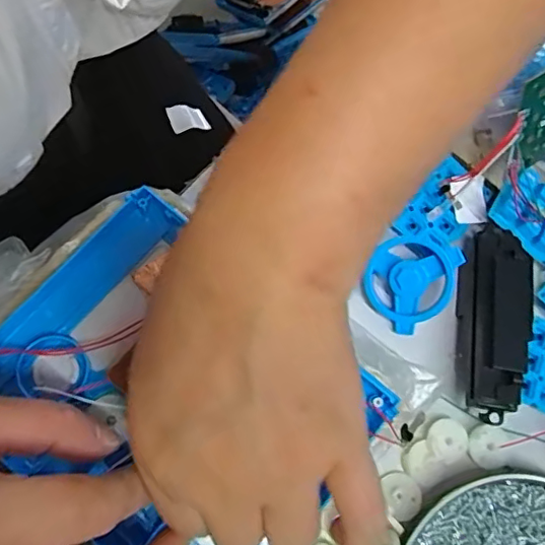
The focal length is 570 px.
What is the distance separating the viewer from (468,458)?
1.004 feet

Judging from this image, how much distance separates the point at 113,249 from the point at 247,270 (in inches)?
5.11

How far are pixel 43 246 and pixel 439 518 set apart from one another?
0.239 meters

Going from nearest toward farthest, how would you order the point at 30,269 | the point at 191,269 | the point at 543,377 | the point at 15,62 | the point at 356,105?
the point at 356,105, the point at 191,269, the point at 15,62, the point at 30,269, the point at 543,377

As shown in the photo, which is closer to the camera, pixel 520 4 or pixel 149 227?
pixel 520 4

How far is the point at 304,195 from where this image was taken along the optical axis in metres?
0.173

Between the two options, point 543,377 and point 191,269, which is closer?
point 191,269

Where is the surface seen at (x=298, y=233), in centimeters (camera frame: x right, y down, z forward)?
(0.8, -1.2, 17.6)

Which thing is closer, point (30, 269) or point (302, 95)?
point (302, 95)

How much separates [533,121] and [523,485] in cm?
18.9

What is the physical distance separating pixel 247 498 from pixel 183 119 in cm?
28.6

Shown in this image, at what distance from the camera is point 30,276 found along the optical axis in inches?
10.57

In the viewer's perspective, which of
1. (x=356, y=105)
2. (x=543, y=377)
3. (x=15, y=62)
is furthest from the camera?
(x=543, y=377)

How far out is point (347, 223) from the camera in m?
0.178

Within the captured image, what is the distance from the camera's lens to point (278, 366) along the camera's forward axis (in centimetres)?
18.4

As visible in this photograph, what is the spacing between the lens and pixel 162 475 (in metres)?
0.188

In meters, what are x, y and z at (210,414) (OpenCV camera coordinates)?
(-0.020, 0.046, 0.183)

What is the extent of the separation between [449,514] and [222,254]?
0.651 feet

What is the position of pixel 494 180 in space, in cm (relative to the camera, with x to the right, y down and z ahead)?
(13.4, -5.6, 34.3)

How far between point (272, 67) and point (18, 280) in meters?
0.852

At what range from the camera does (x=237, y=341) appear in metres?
0.181

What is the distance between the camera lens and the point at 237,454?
186 mm

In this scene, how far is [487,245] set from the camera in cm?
31.4
